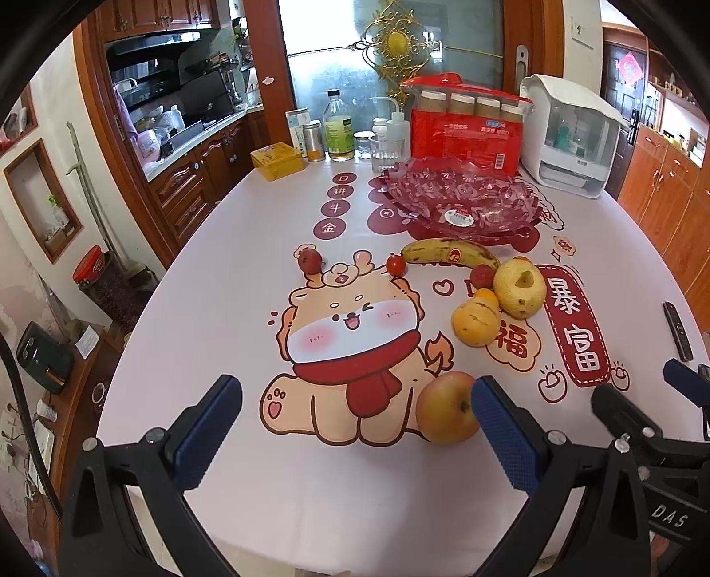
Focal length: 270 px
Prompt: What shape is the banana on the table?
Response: Long and slightly curved

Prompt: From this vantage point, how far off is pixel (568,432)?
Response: 203 mm

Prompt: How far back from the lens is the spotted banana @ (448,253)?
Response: 356 mm

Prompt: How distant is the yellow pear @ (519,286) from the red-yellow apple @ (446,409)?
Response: 178 mm

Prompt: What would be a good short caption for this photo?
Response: Robot gripper fingers reach over a table with fruit and a cartoon-printed tablecloth in a home.

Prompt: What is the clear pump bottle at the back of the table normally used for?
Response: It is normally used to dispense a liquid, such as soap or sanitizer, by pressing the pump.

